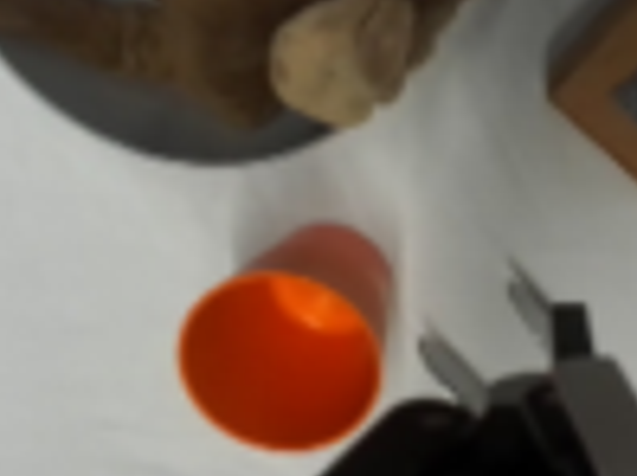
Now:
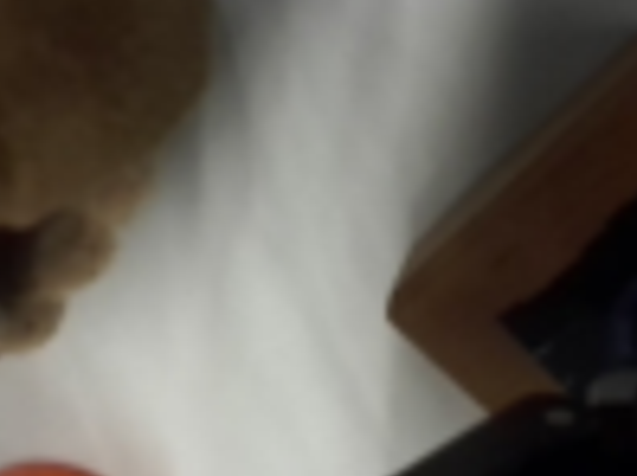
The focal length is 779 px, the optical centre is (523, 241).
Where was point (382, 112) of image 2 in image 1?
out of view
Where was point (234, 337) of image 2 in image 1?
[440, 135]
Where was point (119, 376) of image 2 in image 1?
[370, 165]
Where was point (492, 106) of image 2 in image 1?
out of view
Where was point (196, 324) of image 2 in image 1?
[417, 128]
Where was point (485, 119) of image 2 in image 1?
out of view
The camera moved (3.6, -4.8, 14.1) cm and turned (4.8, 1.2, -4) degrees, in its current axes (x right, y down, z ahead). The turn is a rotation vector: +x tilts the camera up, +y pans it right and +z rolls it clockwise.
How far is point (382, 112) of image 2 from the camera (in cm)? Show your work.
Match in image 1: out of view, so can't triangulate
Depth by eye ≈ 19.6 cm
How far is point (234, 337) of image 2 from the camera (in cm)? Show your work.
Match in image 1: (440, 135)
Lens distortion: small
Corrected for the turn = (440, 135) rotated by (-4.8, -1.2, 4) degrees = (430, 195)
Shift in x = 430 − 234 = 196 px
Pixels from centre = 430 − 523 = -93 px
Depth = (focal length × move right − pixels from centre × move ahead) / shift = (779 × 3.6 − (-93) × 14.1) / 196 = (2804.4 − (-1311.3)) / 196 = 4115.7 / 196 = 21.0 cm
